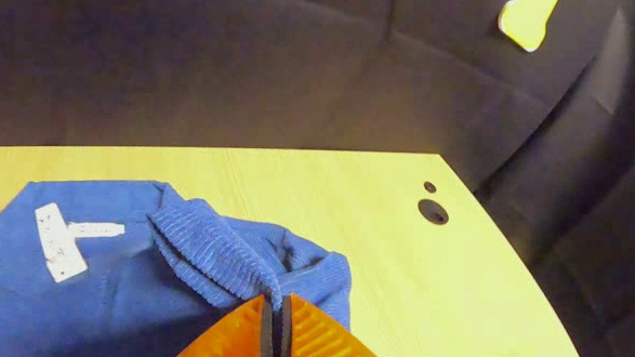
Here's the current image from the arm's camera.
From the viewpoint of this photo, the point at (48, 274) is 20 centimetres away.
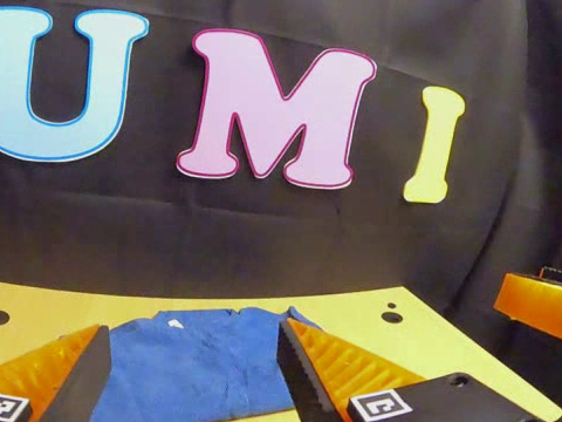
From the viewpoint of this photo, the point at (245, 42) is 63 centimetres away.
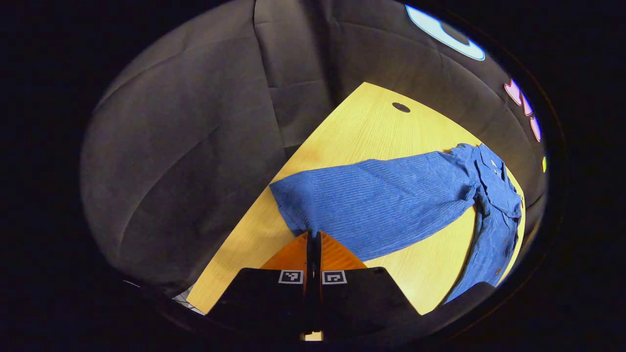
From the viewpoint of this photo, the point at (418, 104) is 38 centimetres away.
